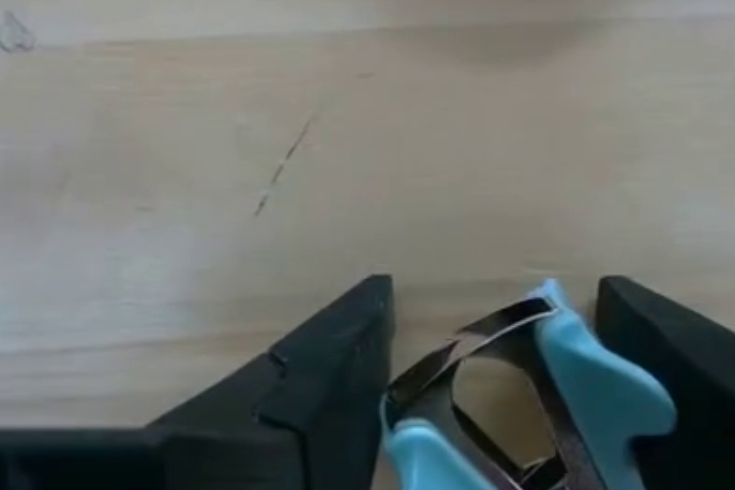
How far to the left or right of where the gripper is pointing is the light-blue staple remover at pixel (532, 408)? 5 mm right
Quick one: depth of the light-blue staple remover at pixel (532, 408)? approx. 98 mm
